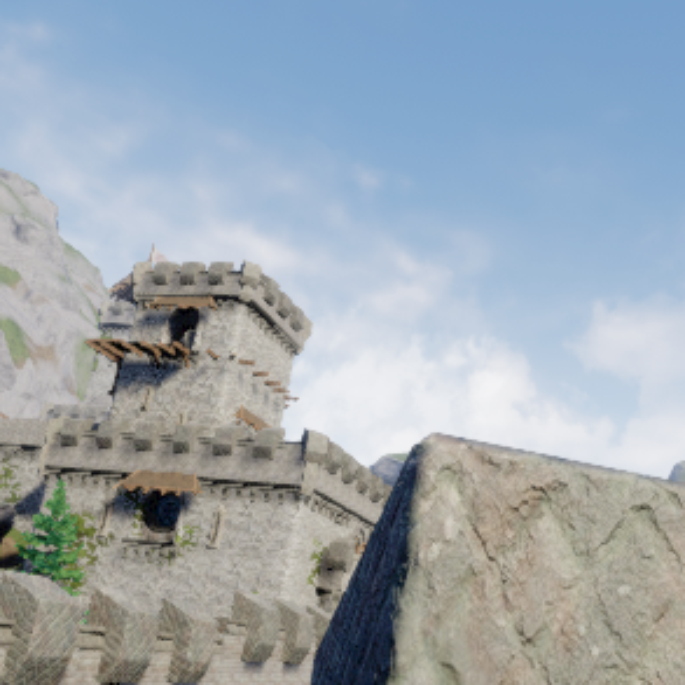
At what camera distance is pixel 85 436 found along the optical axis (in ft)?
179

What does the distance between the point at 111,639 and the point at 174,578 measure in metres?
30.7

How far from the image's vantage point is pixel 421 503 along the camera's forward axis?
1.58 m

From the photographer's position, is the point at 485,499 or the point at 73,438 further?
the point at 73,438

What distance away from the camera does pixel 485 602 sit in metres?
1.51

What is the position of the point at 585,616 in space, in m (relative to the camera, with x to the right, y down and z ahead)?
(0.54, 0.61, 1.53)

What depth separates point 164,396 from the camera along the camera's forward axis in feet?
200

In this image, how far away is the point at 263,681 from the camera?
84.7 ft

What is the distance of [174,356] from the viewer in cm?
6172

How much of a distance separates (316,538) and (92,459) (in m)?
16.7

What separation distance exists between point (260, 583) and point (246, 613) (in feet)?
70.5

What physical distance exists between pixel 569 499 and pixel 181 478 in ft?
166

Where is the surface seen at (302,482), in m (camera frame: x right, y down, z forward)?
(-2.27, 9.07, 46.83)

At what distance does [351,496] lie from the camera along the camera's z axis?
53211mm

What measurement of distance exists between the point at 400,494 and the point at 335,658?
2.34 ft

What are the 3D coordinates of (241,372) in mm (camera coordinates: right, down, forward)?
(-7599, 2929, 61557)

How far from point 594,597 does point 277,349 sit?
6566 centimetres

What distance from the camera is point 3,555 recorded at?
6454 cm

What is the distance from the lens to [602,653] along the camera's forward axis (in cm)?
150
